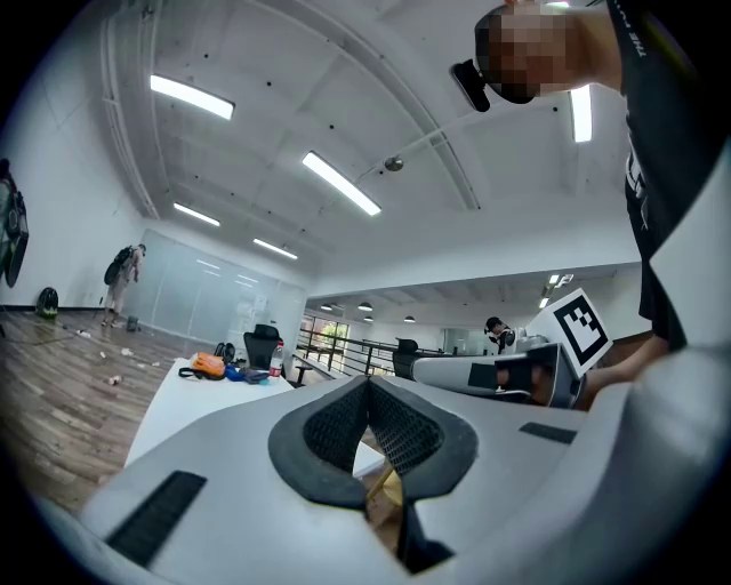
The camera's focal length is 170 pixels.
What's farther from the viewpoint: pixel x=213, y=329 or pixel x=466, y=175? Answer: Pixel x=213, y=329
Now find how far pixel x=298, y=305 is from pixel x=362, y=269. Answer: 2.84 m
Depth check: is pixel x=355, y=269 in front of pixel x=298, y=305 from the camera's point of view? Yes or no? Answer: Yes
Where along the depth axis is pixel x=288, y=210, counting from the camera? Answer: 3.95 m
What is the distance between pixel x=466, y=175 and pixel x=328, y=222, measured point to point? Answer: 3.26 m
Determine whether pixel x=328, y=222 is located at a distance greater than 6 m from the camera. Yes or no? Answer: No
